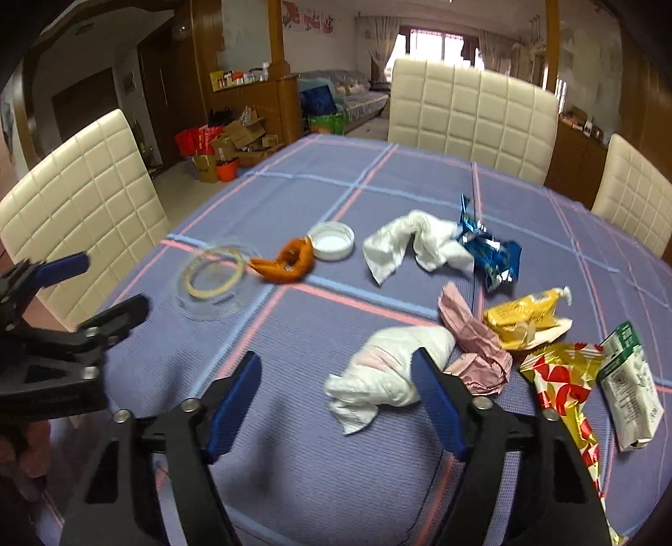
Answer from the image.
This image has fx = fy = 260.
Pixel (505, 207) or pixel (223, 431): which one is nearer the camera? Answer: pixel (223, 431)
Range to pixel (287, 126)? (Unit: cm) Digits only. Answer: 185.3
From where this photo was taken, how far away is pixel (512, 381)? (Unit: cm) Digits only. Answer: 13.4
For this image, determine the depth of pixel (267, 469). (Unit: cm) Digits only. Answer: 11.0
